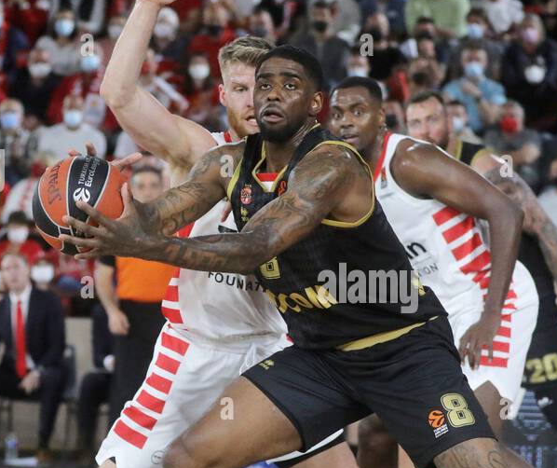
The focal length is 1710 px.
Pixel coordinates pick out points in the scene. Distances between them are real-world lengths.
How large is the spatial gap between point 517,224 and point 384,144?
2.03ft

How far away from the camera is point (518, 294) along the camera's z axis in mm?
7802

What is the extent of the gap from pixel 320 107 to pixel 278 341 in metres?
1.06

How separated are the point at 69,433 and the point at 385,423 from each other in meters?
8.47

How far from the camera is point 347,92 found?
20.6 feet

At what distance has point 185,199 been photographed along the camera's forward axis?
5452 millimetres

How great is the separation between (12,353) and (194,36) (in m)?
4.82

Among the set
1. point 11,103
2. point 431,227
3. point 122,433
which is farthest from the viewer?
point 11,103

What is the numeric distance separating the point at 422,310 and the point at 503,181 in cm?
241

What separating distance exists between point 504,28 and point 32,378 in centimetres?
627

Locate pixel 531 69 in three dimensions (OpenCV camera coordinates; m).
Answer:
(2.34, -1.52, 15.83)

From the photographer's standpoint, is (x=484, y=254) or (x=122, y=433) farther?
(x=484, y=254)

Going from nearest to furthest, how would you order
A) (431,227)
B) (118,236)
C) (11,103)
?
(118,236) < (431,227) < (11,103)

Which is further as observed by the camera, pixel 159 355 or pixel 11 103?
pixel 11 103

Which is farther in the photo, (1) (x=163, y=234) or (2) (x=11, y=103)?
(2) (x=11, y=103)

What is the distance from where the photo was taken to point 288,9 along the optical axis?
17108mm

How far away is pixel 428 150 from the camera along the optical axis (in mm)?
6719

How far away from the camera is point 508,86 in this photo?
1594cm

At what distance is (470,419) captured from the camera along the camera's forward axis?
530cm

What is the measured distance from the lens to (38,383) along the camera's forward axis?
43.2 feet

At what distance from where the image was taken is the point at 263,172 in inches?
216

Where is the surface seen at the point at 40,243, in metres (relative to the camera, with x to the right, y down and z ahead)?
(-1.97, 0.08, 14.38)

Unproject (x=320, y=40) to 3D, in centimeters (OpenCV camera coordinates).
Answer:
(40, -180, 1615)
